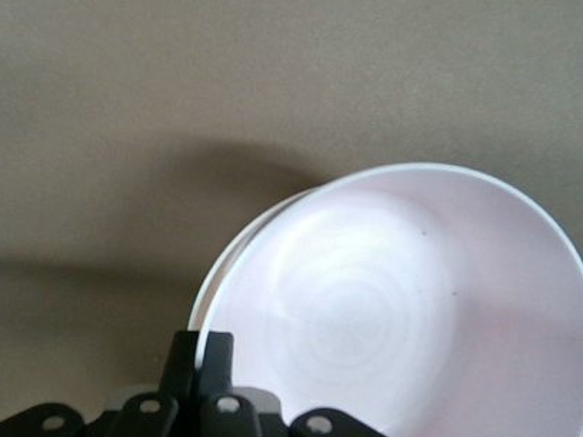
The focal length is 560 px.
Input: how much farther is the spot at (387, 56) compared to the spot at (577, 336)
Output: 30 mm
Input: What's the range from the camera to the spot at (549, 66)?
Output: 234 mm
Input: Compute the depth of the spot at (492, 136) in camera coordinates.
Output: 236 mm
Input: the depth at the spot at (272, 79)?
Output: 208 mm
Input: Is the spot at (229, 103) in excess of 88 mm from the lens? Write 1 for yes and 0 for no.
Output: 1
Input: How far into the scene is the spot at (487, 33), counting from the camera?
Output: 224 mm
